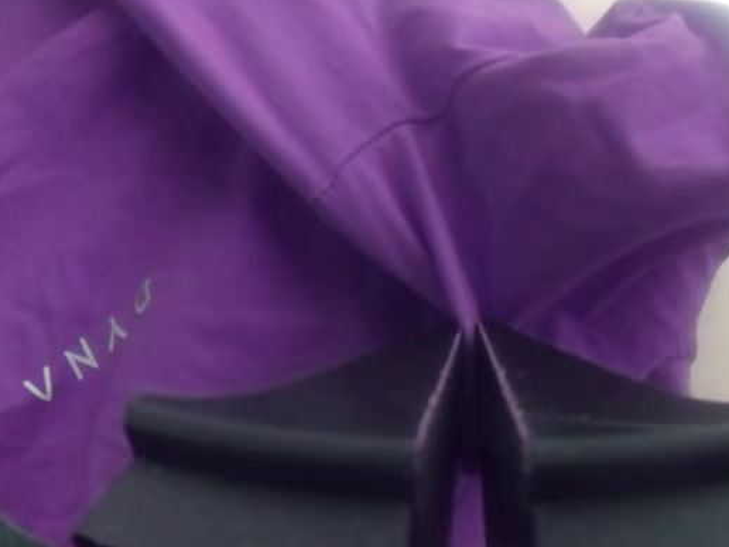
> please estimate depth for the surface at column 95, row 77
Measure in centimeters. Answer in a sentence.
It's about 15 cm away.
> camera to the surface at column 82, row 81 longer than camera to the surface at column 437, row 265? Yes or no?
Yes
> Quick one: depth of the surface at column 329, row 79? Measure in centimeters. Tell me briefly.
13 cm.
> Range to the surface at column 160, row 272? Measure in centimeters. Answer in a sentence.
The camera is 14 cm from the surface at column 160, row 272.
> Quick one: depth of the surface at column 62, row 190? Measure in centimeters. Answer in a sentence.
Its depth is about 14 cm.
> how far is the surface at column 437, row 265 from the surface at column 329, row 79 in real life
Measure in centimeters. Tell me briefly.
About 6 cm, straight-line.
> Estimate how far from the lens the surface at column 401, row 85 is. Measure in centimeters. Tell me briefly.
13 cm from the camera.
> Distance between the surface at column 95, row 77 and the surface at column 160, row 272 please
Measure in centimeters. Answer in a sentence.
It's about 8 cm.
